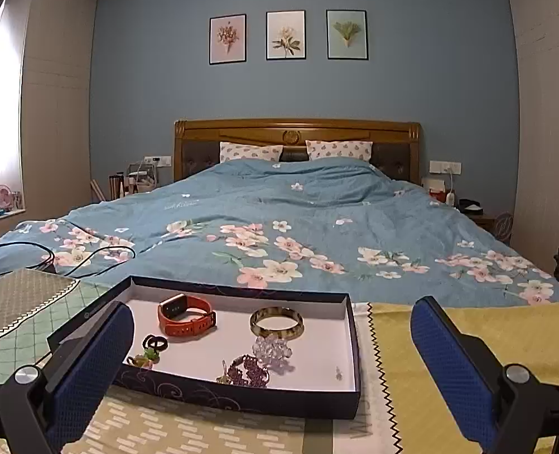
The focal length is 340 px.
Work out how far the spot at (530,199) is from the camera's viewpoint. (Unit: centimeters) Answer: Its depth is about 202.2 centimeters.
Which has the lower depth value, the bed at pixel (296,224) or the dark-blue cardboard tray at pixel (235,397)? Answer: It's the dark-blue cardboard tray.
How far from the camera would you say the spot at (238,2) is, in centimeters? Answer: Approximately 225.4 centimeters.
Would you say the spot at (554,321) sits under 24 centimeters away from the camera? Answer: no
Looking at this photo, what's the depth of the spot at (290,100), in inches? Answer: It's about 94.1 inches away.
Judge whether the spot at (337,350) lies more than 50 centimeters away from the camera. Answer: no
